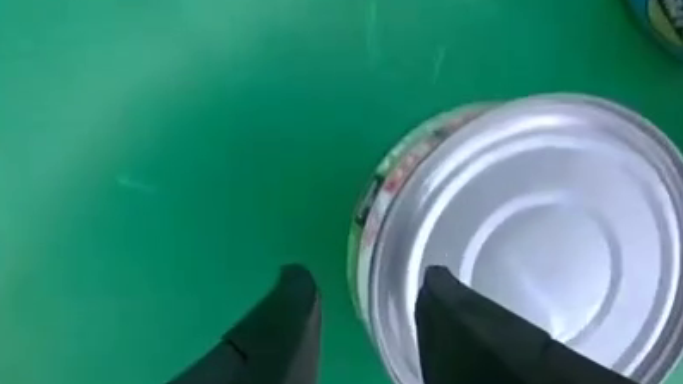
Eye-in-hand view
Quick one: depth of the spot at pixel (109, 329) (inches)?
Estimated at 5.5 inches.
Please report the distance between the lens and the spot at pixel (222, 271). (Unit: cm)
That's 14.4 centimeters.
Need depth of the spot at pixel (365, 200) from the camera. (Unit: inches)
I'd estimate 5.5 inches.
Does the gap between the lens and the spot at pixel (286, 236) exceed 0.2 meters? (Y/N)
N
